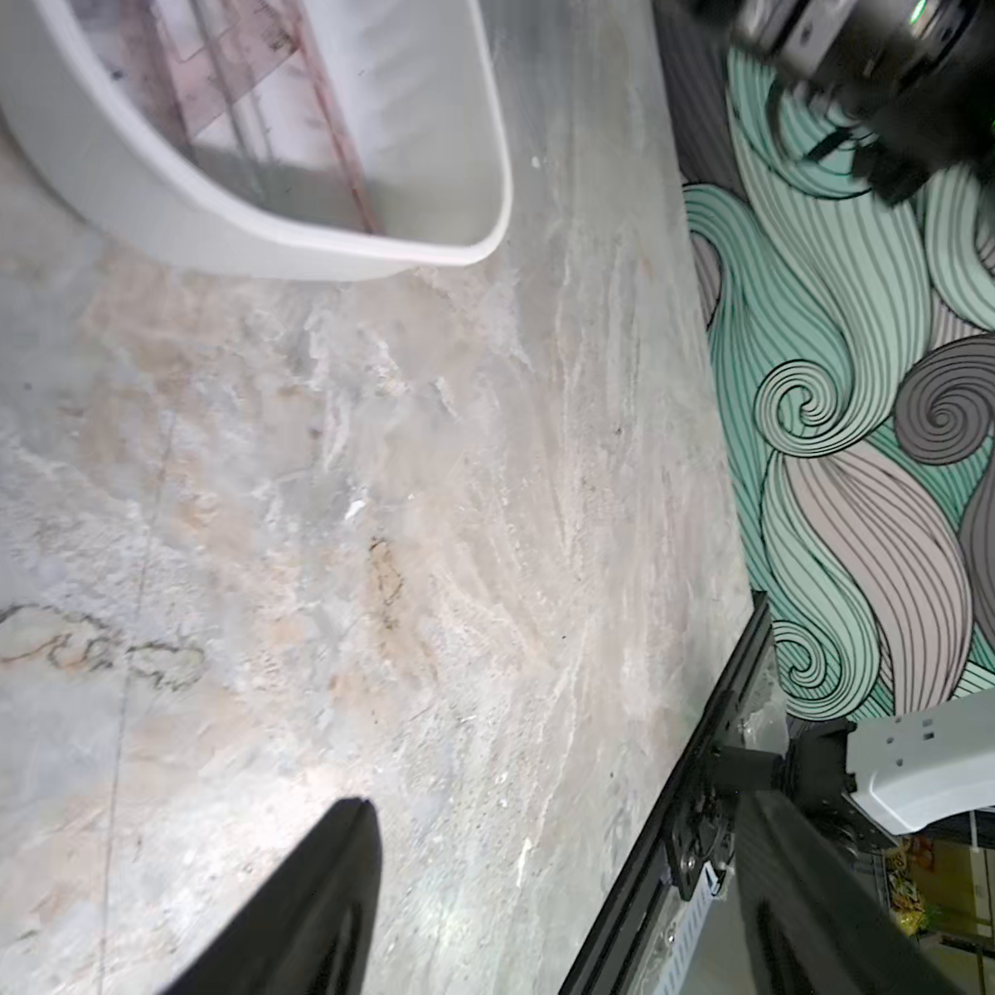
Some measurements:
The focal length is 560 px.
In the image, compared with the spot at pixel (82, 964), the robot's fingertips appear higher.
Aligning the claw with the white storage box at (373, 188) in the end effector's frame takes 8.7 centimetres left and 9.5 centimetres up.
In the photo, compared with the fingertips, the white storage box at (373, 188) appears higher.
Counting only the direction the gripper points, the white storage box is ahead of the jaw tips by 23.4 centimetres.
